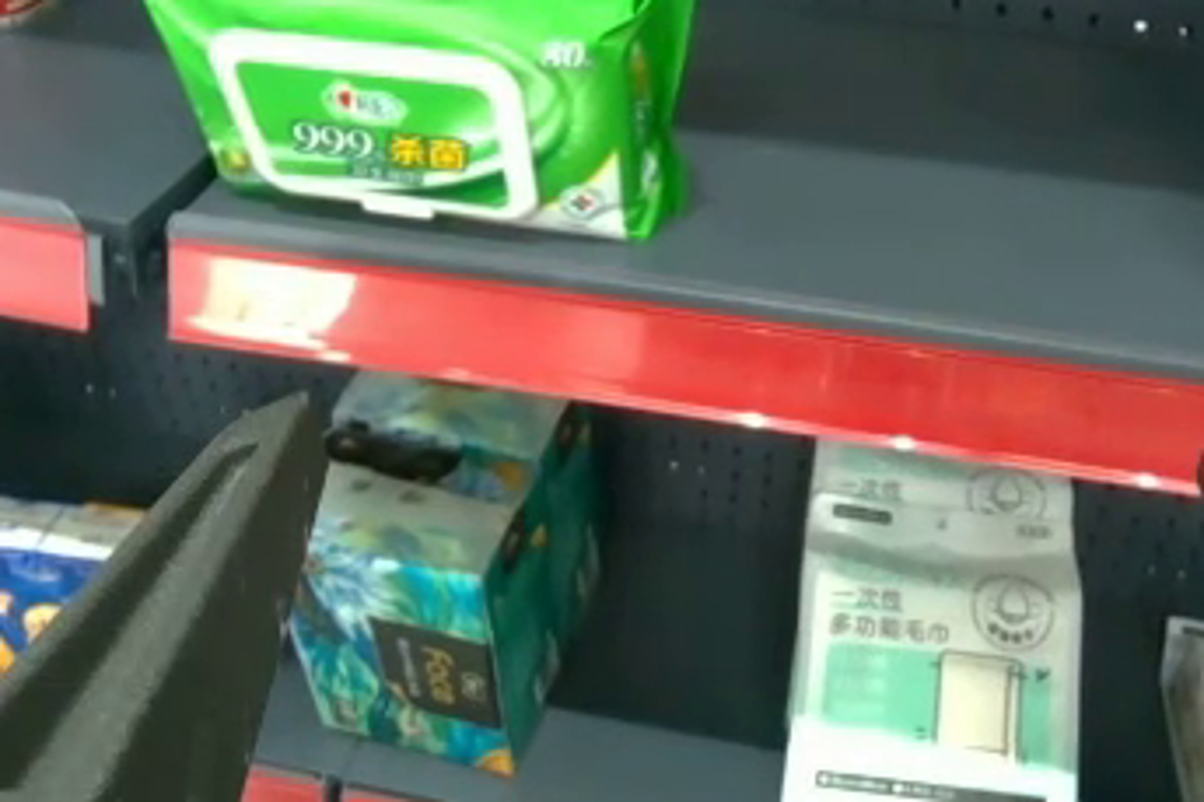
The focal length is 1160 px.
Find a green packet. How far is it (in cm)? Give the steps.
Location: (432, 61)
Edges: (175, 62), (676, 82)
Apparent size = sqrt((676 - 175)^2 + (82 - 62)^2) = 501 px
Actual size: about 17.5 cm
Distance from the camera = focal length * actual size / apparent size = 1160 * 17.5 / 501 = 40.5 cm
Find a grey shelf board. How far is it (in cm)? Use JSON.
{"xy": [22, 124], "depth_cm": 46.9}
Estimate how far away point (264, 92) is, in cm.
39.7
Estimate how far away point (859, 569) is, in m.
0.685
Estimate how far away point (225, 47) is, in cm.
38.6
